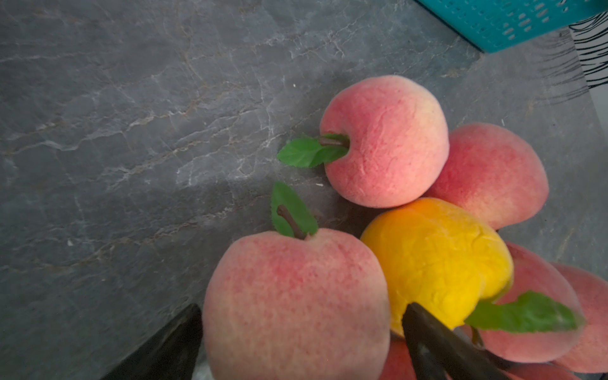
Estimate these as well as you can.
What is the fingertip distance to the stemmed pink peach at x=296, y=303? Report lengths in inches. 1.3
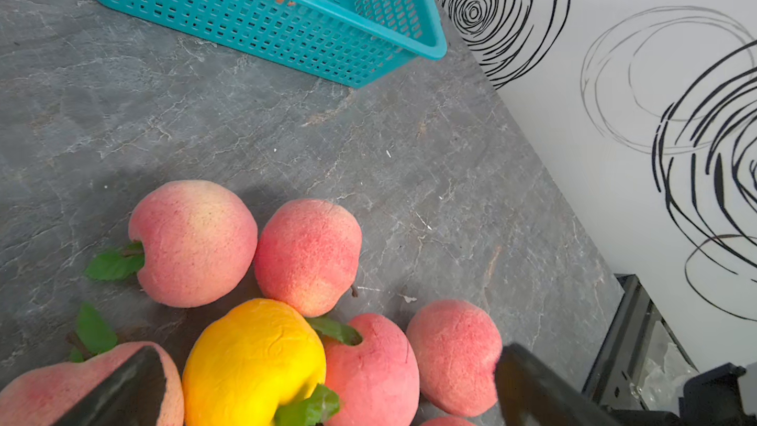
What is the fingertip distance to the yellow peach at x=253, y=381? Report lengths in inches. 4.2
